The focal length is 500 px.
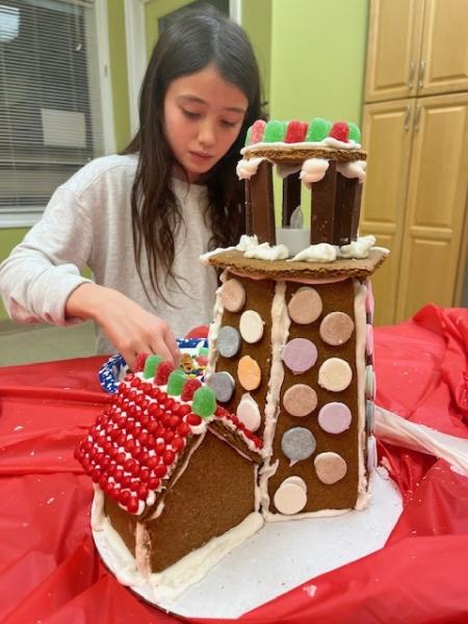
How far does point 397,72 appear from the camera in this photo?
2.33 metres

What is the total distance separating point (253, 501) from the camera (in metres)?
0.57

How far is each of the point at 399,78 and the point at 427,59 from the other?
0.14 m

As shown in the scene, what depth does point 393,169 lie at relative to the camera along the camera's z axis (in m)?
2.42

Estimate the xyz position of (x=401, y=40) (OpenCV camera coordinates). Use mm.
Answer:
(776, -1257, 2289)

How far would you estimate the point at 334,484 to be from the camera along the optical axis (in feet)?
1.91

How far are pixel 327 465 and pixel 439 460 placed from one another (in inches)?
8.7

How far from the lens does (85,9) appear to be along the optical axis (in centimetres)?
301

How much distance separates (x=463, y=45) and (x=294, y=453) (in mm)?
2211

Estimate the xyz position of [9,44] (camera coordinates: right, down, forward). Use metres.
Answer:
(-1.26, -1.51, 2.78)

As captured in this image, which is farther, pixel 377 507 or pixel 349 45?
pixel 349 45

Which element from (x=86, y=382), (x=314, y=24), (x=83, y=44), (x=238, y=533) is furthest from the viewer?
(x=83, y=44)

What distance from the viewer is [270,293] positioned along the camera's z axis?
525mm

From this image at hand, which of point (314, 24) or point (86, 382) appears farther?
point (314, 24)

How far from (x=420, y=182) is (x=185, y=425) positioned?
2.21 meters

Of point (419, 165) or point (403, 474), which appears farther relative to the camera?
point (419, 165)

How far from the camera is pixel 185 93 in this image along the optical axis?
2.96 feet

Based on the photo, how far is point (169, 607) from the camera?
46 centimetres

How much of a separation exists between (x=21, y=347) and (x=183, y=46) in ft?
7.20

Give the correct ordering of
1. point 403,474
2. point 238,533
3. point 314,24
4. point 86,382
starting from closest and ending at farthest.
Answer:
1. point 238,533
2. point 403,474
3. point 86,382
4. point 314,24

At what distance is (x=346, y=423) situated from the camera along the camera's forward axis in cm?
56

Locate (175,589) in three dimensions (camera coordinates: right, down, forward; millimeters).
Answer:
(-57, 267, 477)

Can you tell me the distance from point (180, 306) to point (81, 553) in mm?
743
